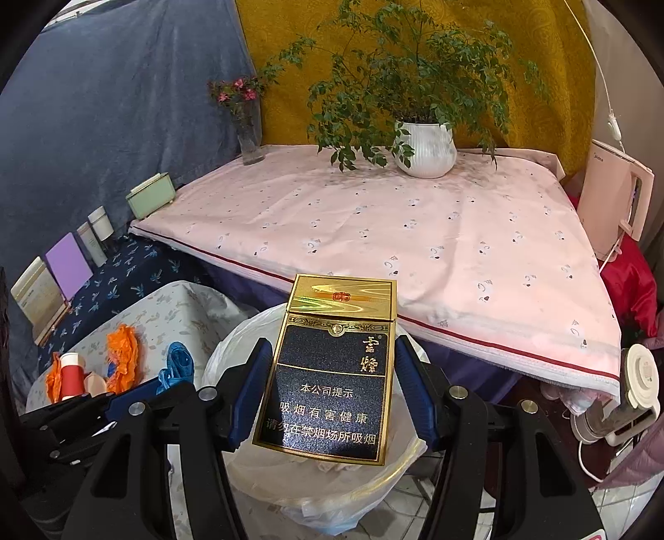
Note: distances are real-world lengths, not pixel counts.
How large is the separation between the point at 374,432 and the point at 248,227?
17.70 inches

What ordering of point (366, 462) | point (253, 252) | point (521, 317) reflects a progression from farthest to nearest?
1. point (253, 252)
2. point (521, 317)
3. point (366, 462)

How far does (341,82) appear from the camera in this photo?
403mm

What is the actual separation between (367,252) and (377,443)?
289 mm

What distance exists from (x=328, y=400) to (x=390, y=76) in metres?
0.546

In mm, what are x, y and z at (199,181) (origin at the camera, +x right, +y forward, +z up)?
(-553, 906, 403)

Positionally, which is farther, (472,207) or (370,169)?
(370,169)

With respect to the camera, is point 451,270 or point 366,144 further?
point 366,144

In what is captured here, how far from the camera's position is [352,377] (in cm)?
10.6

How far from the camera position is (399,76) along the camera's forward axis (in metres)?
0.387

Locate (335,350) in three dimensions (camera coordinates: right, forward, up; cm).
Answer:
(0.1, 11.4, -3.2)

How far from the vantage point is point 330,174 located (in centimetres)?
64.5

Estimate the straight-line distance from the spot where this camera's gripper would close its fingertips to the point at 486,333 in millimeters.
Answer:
187

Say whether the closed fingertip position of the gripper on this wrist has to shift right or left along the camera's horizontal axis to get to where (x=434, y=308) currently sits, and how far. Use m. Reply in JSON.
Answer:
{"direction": "right", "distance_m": 0.108}

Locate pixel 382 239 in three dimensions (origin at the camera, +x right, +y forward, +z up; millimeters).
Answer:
(72, 378, 59)

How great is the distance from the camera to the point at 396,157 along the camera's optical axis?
536mm

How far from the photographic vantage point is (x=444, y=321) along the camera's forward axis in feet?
0.830

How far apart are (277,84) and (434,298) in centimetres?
101.2

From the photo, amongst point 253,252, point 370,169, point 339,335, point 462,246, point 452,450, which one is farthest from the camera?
point 370,169

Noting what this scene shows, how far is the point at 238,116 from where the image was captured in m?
0.845

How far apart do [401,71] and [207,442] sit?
0.602 m

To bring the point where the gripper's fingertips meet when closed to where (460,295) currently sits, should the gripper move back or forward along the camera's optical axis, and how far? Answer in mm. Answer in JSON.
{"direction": "forward", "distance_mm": 139}

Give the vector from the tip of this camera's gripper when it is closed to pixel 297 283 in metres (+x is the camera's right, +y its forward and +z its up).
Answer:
(-0.021, 0.008, 0.034)

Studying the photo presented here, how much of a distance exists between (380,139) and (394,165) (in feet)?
0.464

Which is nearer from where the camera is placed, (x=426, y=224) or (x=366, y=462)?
(x=366, y=462)

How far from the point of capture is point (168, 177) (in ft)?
2.443

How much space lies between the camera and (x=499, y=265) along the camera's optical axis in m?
0.294
